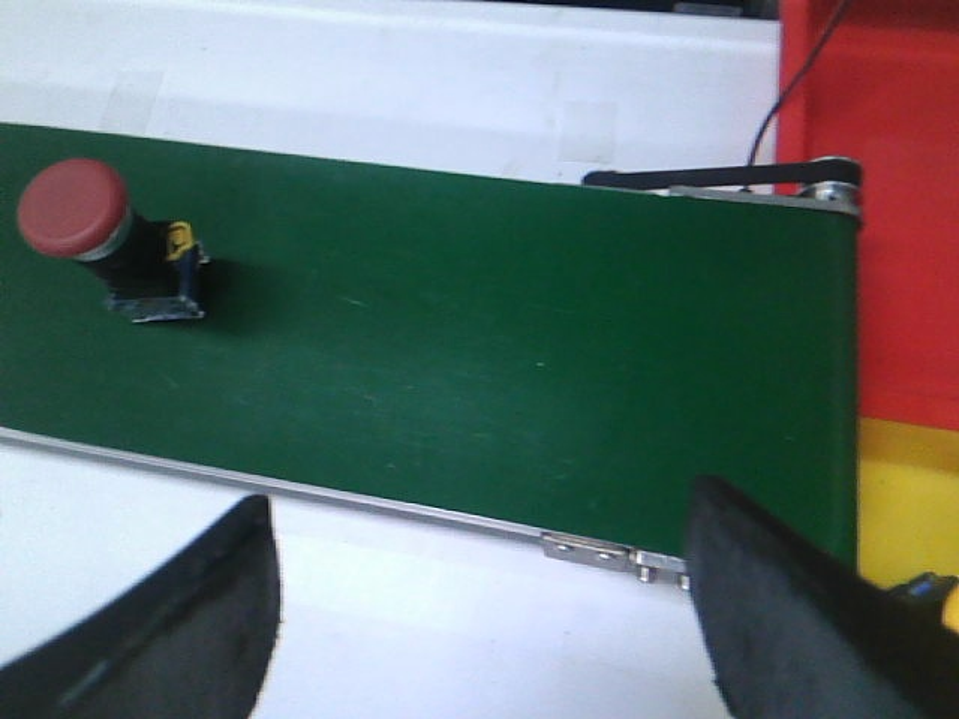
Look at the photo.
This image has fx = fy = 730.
Which side of the fingers is the red button on, and how far over?
Answer:
left 13.9 cm
How far is it, along the gripper's heading, from the fingertips to the red button?
Answer:
15.6 cm
Quick one: in the hand's frame, is the red button up or down from the tool line, and how far?
Answer:
up 2.5 cm
